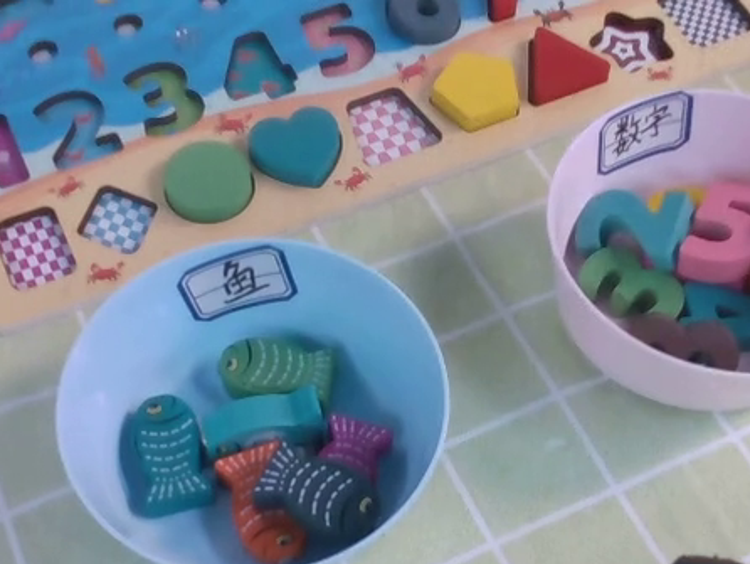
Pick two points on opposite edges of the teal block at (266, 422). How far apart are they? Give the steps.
Real size ≈ 3.8 cm
Opposite edges: (204, 434), (322, 413)
Apparent size = √((322 − 204)² + (434 − 413)²) = 120 px
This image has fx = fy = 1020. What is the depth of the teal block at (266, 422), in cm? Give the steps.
Distance from the camera = focal length × real size / apparent size = 1020 × 3.8 / 120 = 32.3 cm
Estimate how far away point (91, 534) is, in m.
0.325
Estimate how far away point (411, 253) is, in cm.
38.1
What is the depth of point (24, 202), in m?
0.383
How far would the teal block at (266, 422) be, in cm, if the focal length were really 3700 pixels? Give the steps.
Distance from the camera = focal length × real size / apparent size = 3700 × 3.8 / 120 = 117.2 cm
